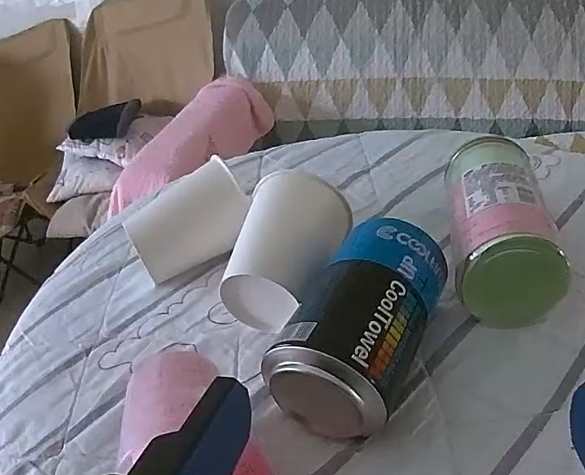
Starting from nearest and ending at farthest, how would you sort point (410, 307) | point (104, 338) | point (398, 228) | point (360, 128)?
point (410, 307) < point (398, 228) < point (104, 338) < point (360, 128)

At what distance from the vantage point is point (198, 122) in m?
1.128

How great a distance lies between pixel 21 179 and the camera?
178.6 cm

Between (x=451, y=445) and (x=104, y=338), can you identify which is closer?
(x=451, y=445)

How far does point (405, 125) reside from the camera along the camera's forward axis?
4.422 ft

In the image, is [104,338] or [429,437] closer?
[429,437]

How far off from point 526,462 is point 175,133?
40.20 inches

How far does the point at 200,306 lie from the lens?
1.122ft

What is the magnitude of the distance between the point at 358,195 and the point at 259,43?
107.5 cm

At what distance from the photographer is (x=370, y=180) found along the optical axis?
445 mm

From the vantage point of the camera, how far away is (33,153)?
176.7cm

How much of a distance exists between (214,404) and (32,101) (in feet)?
6.404

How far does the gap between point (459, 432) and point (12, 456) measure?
261 mm

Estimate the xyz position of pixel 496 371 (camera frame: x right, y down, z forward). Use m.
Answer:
(0.106, 0.072, 0.247)

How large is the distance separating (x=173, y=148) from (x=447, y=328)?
851 millimetres

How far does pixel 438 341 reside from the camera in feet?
0.901

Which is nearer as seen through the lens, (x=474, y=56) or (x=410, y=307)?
(x=410, y=307)

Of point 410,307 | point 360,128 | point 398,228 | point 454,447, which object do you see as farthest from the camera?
point 360,128

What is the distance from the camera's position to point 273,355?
22.4cm

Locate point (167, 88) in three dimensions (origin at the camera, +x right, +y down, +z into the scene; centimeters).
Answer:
(-41.9, -47.2, 155.6)

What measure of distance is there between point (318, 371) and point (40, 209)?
1.410 meters

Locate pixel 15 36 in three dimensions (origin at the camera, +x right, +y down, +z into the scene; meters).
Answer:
(-1.120, -0.761, 1.641)

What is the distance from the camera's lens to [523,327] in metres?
0.267
